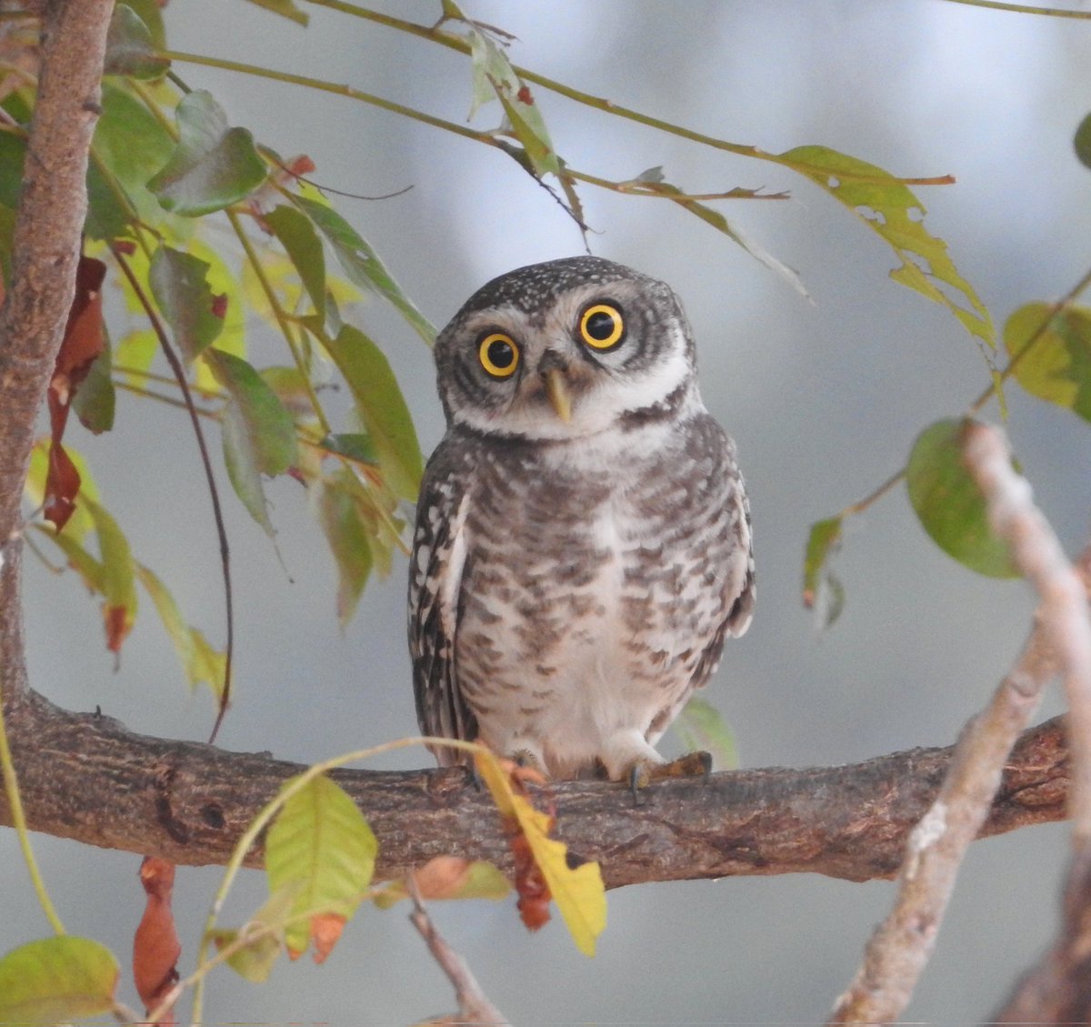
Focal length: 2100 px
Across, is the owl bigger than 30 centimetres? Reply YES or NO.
NO
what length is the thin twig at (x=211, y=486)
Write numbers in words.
fifteen centimetres
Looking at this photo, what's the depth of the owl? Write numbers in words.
seventy-three centimetres
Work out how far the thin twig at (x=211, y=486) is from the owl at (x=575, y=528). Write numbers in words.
fourteen centimetres
